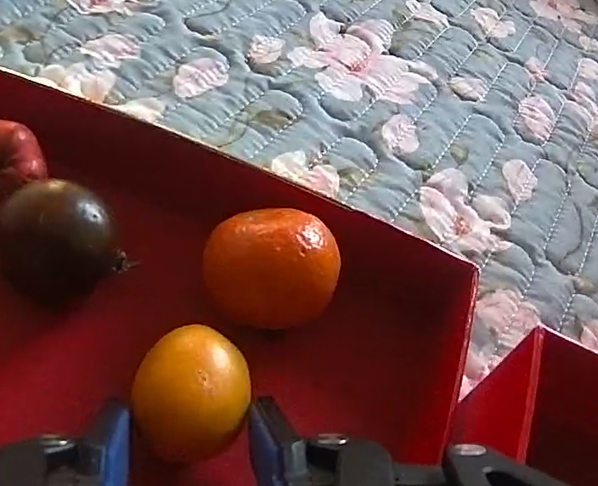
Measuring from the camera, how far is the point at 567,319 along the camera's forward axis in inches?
9.17

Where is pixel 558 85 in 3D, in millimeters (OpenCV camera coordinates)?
(153, -90, 338)

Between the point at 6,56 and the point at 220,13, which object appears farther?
the point at 220,13

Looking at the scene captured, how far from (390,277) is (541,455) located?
7.5 cm

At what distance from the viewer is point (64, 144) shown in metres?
0.209

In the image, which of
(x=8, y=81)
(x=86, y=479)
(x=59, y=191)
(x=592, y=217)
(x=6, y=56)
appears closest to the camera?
(x=86, y=479)

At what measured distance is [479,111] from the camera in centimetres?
30.1

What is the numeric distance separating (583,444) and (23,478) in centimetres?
14.8

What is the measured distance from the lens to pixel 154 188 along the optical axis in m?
0.210

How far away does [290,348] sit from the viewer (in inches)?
7.60

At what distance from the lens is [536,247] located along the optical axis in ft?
0.830

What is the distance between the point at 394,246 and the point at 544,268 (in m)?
0.086

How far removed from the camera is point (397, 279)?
0.672ft

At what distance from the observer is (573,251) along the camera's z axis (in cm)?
25.6

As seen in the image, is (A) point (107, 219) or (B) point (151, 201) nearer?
(A) point (107, 219)

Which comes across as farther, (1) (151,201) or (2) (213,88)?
(2) (213,88)

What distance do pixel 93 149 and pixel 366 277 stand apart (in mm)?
102

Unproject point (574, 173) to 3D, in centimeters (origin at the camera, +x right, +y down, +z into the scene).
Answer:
(13.8, -3.4, 29.3)

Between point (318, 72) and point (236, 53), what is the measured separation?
3.9cm

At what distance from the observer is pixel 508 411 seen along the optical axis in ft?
0.449

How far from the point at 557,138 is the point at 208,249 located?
0.682 ft

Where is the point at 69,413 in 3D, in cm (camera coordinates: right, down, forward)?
(-6.3, 4.8, 16.4)

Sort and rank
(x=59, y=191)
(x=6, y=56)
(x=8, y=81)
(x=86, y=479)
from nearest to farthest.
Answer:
(x=86, y=479) < (x=59, y=191) < (x=8, y=81) < (x=6, y=56)
